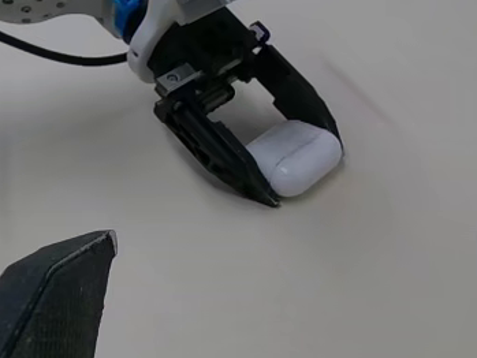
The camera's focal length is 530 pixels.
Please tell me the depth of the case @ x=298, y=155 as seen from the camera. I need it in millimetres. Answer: 308 mm
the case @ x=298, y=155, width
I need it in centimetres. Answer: 4.9 cm
